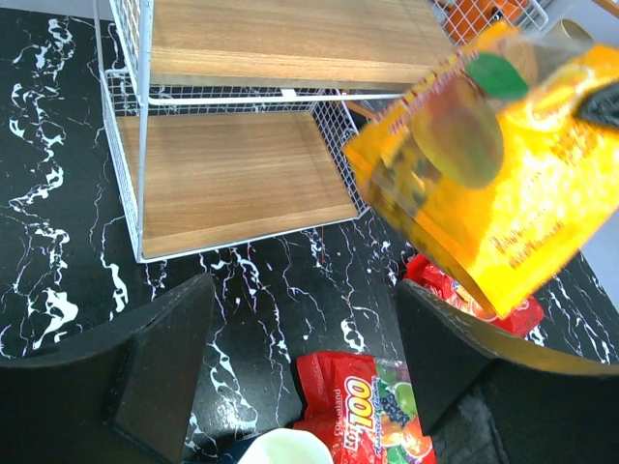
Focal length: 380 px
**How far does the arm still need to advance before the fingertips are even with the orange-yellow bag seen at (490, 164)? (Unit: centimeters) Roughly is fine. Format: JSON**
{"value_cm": 7}

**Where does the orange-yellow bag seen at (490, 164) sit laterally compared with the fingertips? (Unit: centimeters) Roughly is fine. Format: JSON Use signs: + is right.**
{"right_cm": 9}

